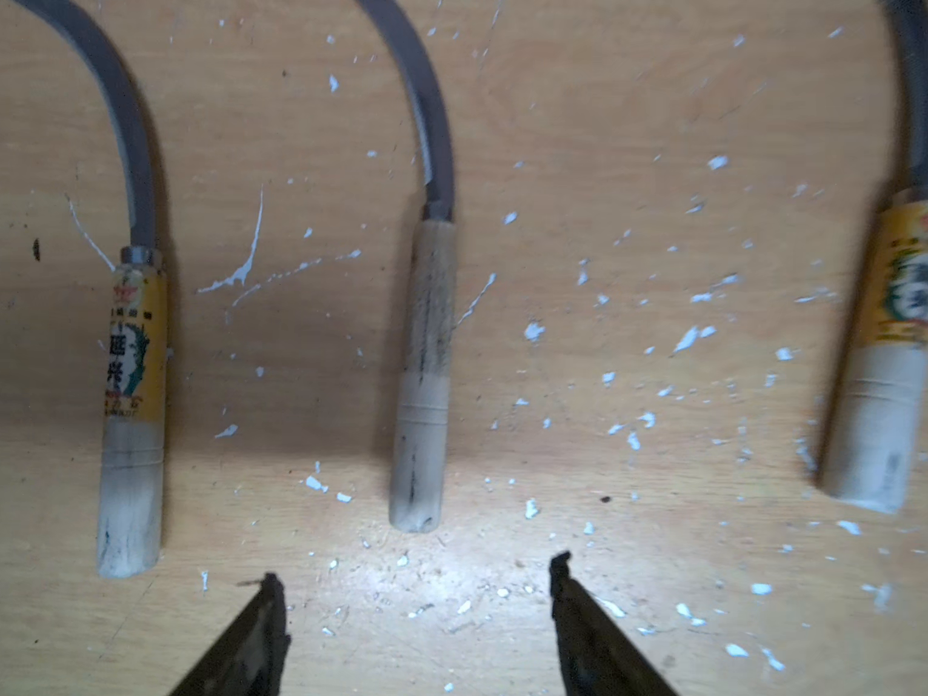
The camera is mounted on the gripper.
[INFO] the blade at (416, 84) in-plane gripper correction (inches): right by 0.1, up by 4.5
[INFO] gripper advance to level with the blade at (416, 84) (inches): 6.5
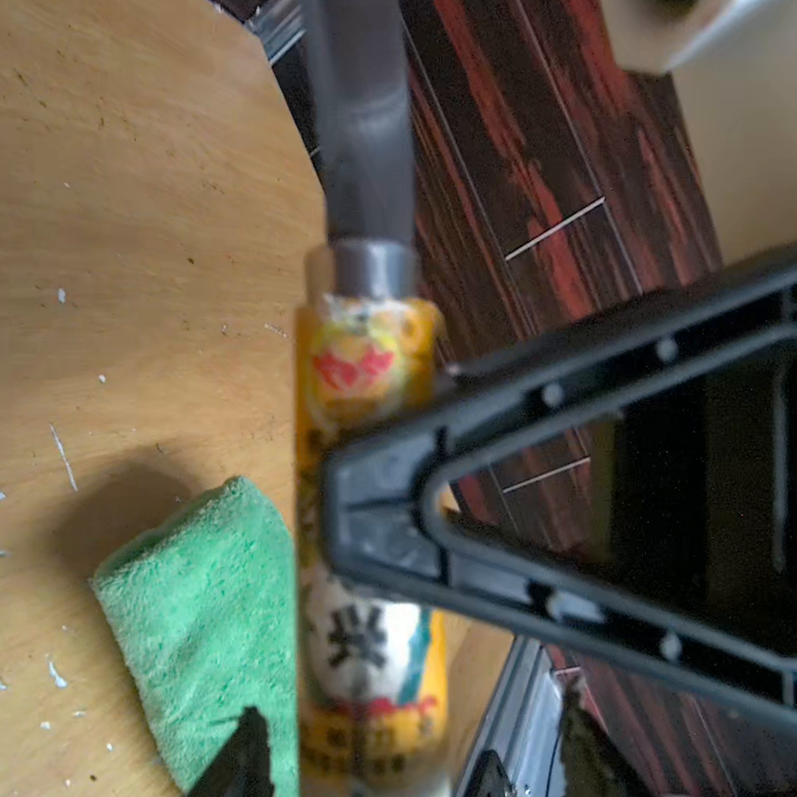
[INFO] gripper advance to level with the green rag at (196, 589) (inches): 4.4
